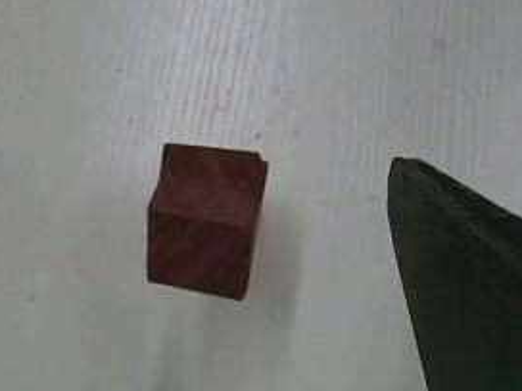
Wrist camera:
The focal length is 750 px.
Is the cube more than 6 centimeters in width? (Y/N)
Answer:
N
